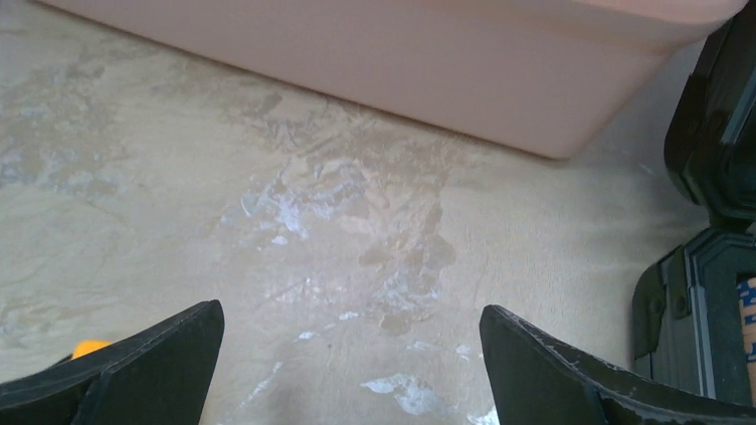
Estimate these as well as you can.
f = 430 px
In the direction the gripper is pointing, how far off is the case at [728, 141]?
2.0 inches

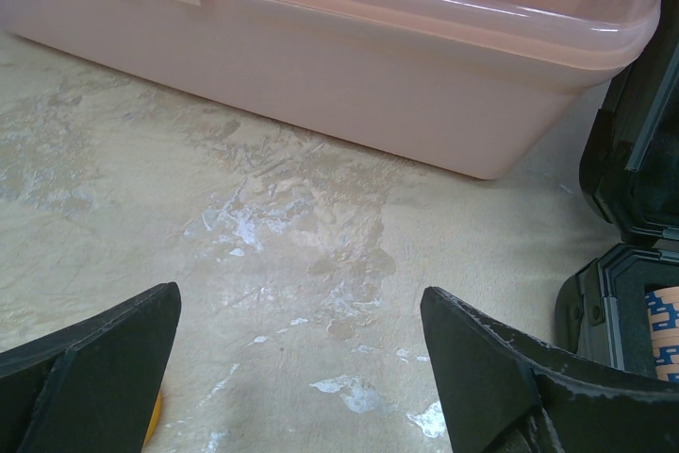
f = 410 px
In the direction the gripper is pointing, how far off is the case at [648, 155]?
2.5 inches

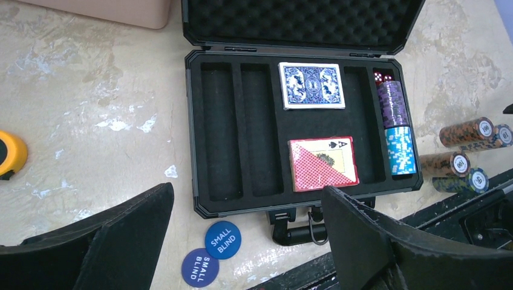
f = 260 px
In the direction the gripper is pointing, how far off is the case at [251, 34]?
10.4 inches

